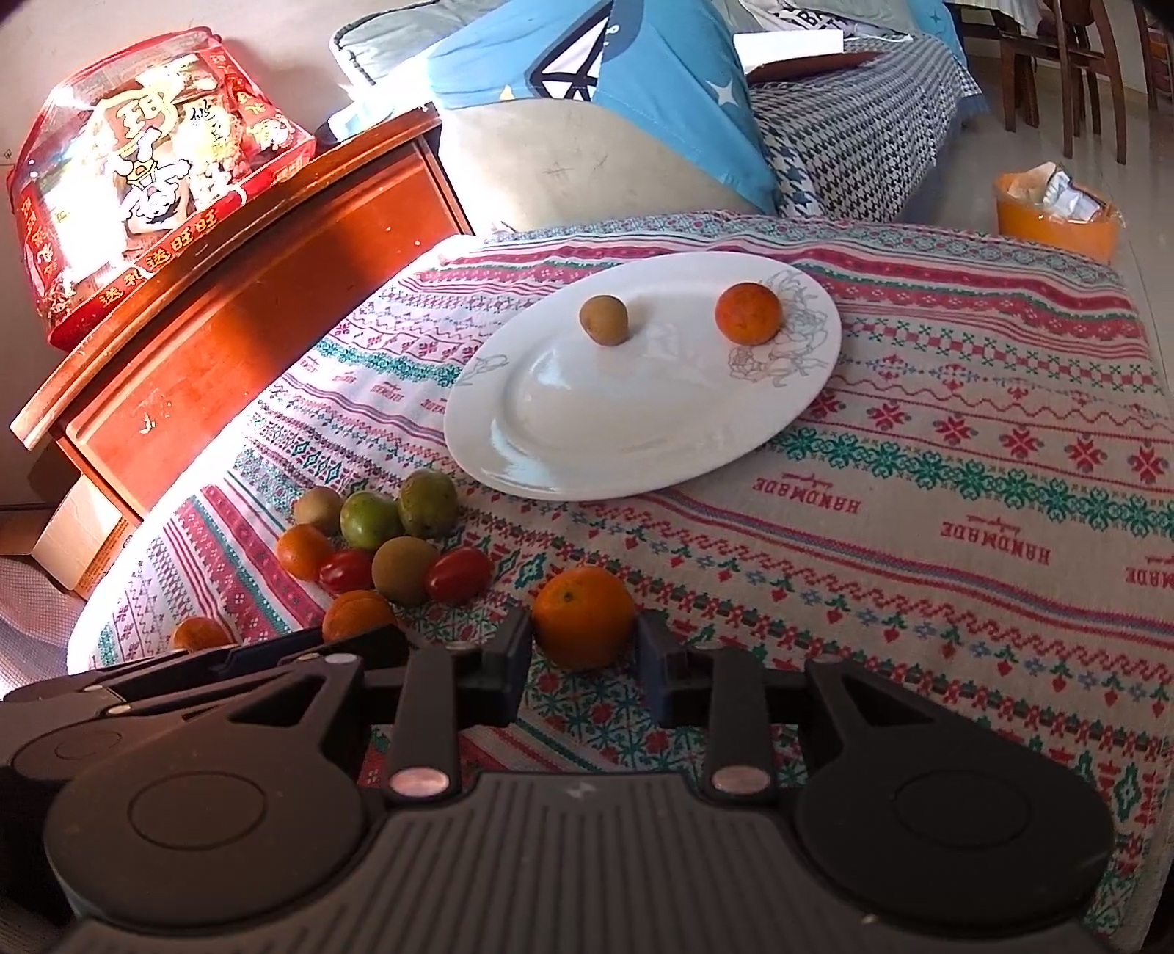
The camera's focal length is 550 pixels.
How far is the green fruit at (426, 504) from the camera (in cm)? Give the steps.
Actual size ~ 2.6 cm
Edge pixels: (398, 504), (457, 504)
Size in the image = 457 - 398 = 59 px
Distance = focal length * actual size / size in the image = 550 * 2.6 / 59 = 24.2 cm
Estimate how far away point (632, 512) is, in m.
0.203
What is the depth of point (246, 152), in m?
0.459
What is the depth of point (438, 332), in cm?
38.6
